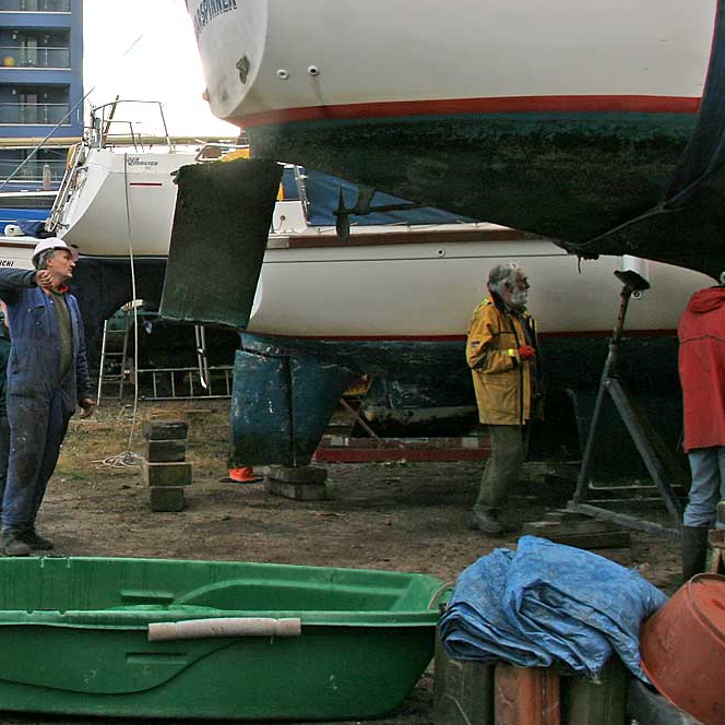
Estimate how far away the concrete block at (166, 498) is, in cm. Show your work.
Edge pixels: (147, 499), (186, 499)
Real size ≈ 26.8 cm
Size in the image = 186 − 147 = 39 px
Focal length ≈ 1320 px
Depth = focal length × real size ÷ size in the image = 1320 × 26.8 ÷ 39 = 907.1 cm
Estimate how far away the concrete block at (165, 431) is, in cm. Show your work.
Edge pixels: (143, 429), (188, 429)
Real size ≈ 32.6 cm
Size in the image = 188 − 143 = 45 px
Depth = focal length × real size ÷ size in the image = 1320 × 32.6 ÷ 45 = 956.3 cm
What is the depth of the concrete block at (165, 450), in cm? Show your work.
Edge pixels: (144, 451), (186, 451)
Real size ≈ 28.9 cm
Size in the image = 186 − 144 = 42 px
Depth = focal length × real size ÷ size in the image = 1320 × 28.9 ÷ 42 = 908.3 cm
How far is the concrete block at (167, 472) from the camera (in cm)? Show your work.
Edge pixels: (142, 474), (191, 474)
Real size ≈ 33.7 cm
Size in the image = 191 − 142 = 49 px
Depth = focal length × real size ÷ size in the image = 1320 × 33.7 ÷ 49 = 907.8 cm
